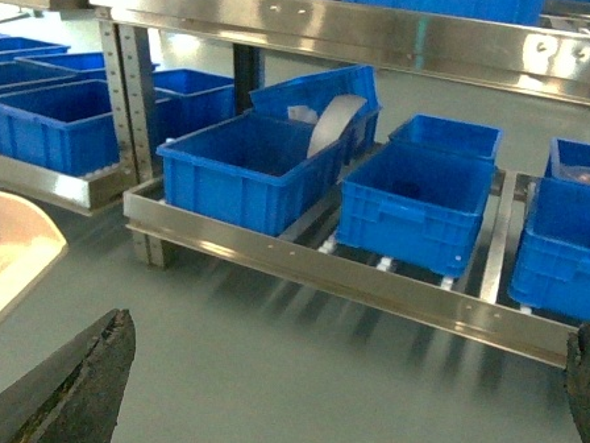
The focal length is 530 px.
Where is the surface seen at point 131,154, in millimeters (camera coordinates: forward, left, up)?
(1510, 467, 191)

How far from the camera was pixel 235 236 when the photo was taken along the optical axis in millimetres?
1290

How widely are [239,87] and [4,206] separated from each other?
170.8 centimetres

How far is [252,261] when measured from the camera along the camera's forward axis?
1297 mm

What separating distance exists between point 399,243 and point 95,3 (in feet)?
2.81

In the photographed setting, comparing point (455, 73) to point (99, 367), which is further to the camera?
point (455, 73)

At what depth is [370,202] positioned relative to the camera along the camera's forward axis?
3.962 feet

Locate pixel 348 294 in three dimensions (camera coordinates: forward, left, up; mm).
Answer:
(1212, -122, -167)

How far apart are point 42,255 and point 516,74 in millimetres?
774

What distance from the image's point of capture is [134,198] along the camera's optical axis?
1383 mm

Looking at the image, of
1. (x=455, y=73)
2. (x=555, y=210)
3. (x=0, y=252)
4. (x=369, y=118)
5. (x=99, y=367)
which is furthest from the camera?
(x=369, y=118)

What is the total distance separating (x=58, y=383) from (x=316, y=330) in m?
1.48

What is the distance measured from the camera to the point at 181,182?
4.333 feet

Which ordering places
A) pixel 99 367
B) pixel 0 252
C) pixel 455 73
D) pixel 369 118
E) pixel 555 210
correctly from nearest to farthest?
1. pixel 99 367
2. pixel 0 252
3. pixel 455 73
4. pixel 555 210
5. pixel 369 118

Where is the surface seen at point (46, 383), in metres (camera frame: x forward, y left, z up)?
(0.079, 0.037, -0.024)

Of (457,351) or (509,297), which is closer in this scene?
(509,297)

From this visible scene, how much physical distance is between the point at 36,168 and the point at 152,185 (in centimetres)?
35.4

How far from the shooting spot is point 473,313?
1.10m

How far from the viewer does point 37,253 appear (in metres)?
0.33

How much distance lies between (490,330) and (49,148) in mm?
1257

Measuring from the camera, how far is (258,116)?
66.58 inches

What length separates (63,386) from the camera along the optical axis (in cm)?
7.8

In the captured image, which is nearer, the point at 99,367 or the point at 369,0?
the point at 99,367
